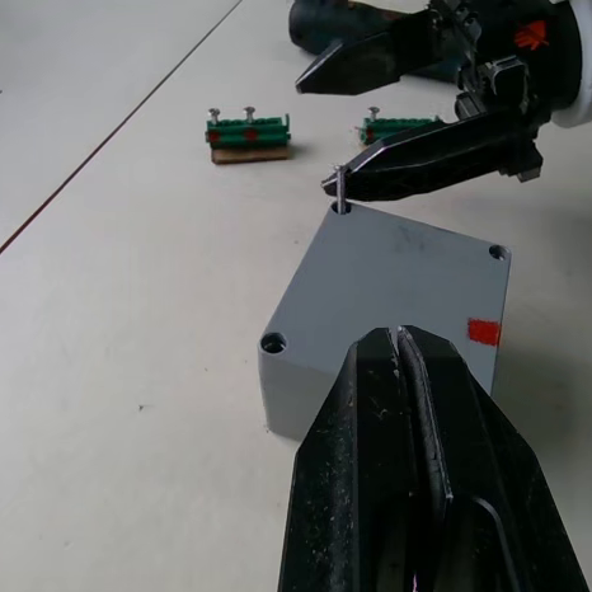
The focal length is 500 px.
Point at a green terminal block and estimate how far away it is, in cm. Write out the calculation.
Pixel: (253, 139)
Edges: (205, 136), (288, 133)
Size in the image = √((288 - 205)² + (136 - 133)²) = 83 px
Actual size ≈ 4.8 cm
Distance = focal length × actual size / size in the image = 500 × 4.8 / 83 = 28.9 cm
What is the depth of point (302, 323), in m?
0.155
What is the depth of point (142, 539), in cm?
16.7
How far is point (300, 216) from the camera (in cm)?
26.9
